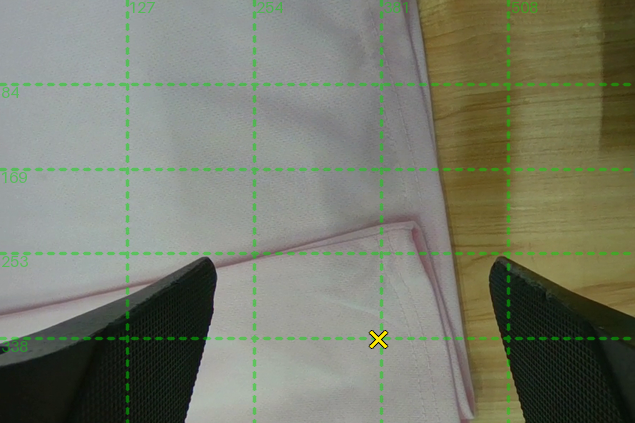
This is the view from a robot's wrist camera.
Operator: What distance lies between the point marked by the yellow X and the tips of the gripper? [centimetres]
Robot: 9.3
